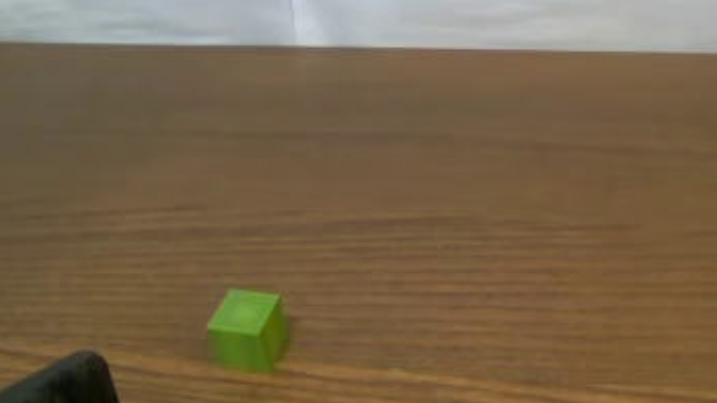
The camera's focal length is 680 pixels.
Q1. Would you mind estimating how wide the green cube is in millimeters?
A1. 36

